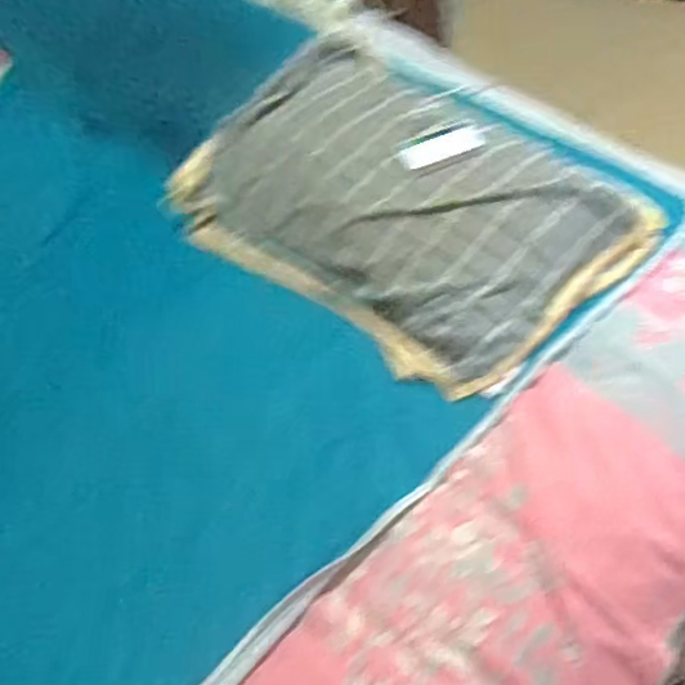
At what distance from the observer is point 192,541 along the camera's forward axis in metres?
0.922

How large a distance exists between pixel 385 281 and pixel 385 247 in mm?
45

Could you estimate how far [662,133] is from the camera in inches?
101.46

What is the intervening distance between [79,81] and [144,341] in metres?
0.592

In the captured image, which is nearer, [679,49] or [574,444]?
[574,444]

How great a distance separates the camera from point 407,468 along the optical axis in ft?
2.986

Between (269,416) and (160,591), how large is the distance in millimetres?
234

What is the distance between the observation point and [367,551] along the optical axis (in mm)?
843

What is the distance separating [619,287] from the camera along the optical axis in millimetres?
970

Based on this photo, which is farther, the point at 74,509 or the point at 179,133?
the point at 179,133

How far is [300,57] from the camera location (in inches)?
53.02

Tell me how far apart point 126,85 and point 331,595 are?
101.2cm

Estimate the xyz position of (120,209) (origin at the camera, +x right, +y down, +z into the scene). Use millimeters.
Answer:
(-344, -209, 1403)

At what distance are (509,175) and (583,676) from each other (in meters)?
0.668

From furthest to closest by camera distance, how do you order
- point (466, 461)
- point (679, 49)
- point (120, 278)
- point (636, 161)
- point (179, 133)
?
1. point (679, 49)
2. point (179, 133)
3. point (120, 278)
4. point (636, 161)
5. point (466, 461)

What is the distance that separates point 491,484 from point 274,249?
51.0 cm

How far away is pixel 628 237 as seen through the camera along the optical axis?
989mm

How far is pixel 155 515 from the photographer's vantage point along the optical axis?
3.122 ft

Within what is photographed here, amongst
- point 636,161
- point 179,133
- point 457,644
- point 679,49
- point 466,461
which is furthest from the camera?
point 679,49

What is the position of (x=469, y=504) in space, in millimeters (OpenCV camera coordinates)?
(145, 185, 842)

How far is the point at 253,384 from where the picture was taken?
40.21 inches

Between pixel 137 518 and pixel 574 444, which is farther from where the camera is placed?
pixel 137 518

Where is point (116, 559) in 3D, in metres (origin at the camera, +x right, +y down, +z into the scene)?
(-0.243, 0.249, 0.917)
